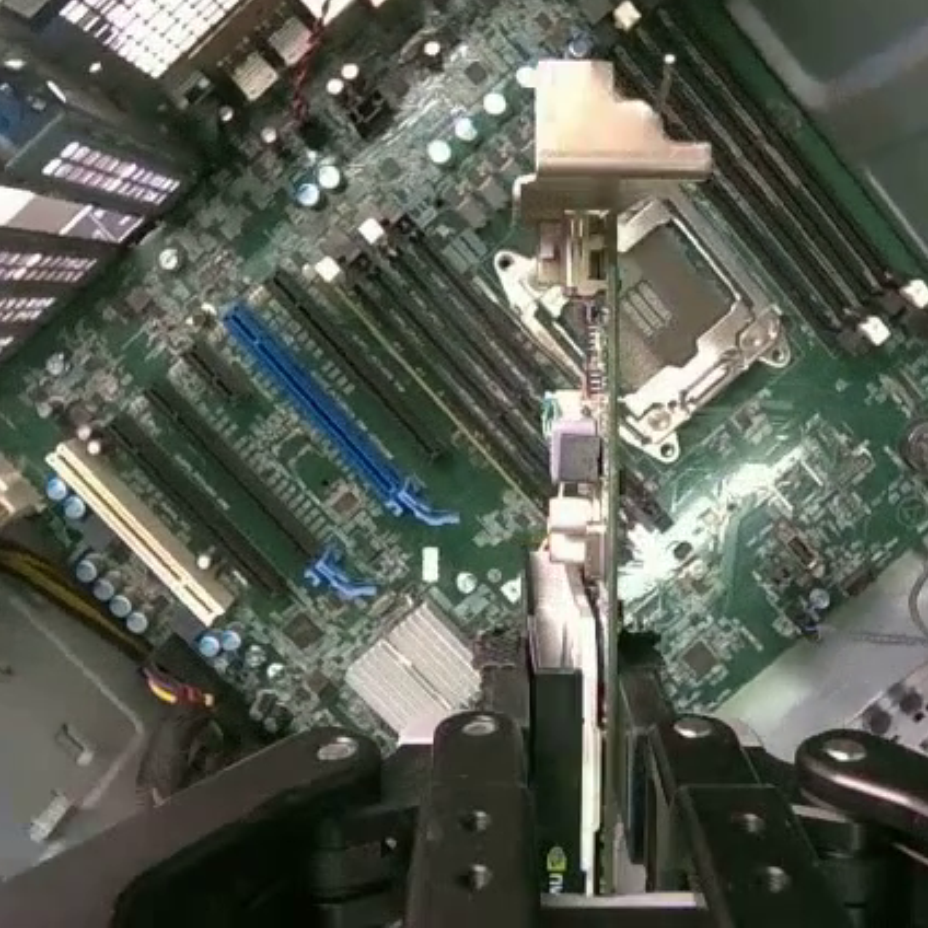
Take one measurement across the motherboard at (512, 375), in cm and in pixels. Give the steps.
Physical size: about 30.4 cm
Endpoints: (200, 653), (803, 119)
Size in the image = sqrt((803 - 200)^2 + (653 - 119)^2) = 805 px
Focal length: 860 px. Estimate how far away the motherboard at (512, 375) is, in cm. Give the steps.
Distance from the camera = focal length * physical size / size in the image = 860 * 30.4 / 805 = 32.5 cm
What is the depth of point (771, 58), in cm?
31.3
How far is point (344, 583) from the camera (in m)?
0.32
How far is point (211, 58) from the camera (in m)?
0.28
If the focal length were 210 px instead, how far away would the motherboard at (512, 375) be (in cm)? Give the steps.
Distance from the camera = focal length * physical size / size in the image = 210 * 30.4 / 805 = 7.9 cm
